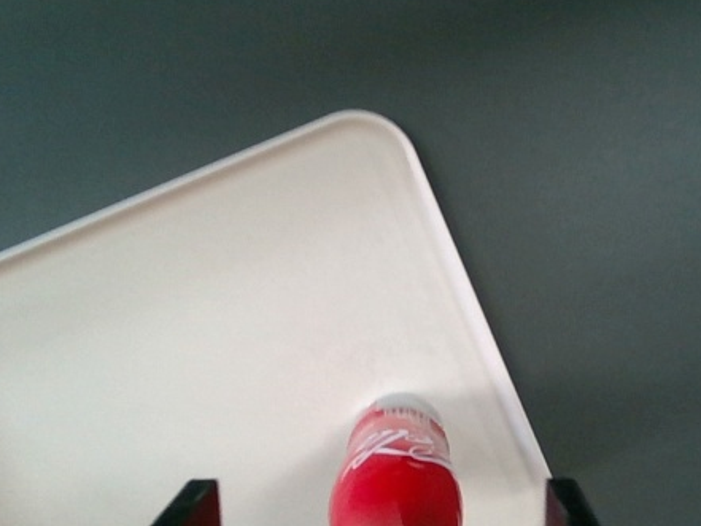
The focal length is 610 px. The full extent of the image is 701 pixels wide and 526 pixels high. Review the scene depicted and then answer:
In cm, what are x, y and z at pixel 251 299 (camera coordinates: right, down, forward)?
(-5.3, 2.0, 34.3)

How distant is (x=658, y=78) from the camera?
1.094 ft

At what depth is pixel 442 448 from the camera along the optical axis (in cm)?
26.4

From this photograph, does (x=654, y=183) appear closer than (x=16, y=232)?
Yes

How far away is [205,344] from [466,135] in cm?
18.4

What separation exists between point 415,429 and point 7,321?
23.3 cm

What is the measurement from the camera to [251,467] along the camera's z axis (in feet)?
1.112

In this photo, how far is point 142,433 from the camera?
1.127 feet

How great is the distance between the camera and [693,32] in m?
0.333

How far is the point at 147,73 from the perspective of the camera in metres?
0.352

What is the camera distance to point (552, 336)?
1.091 feet

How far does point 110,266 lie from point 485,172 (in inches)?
8.36

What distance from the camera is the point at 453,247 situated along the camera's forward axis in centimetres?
33.6

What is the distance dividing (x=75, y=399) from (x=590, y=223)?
300mm

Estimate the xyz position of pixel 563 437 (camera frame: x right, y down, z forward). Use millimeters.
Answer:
(120, 98, 330)

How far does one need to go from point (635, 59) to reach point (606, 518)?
26.1 centimetres

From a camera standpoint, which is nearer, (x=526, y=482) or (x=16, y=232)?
(x=526, y=482)

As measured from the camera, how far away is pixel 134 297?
1.138 feet

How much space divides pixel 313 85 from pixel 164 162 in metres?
0.093

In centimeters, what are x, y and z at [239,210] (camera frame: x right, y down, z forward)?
(-6.0, -2.8, 34.6)
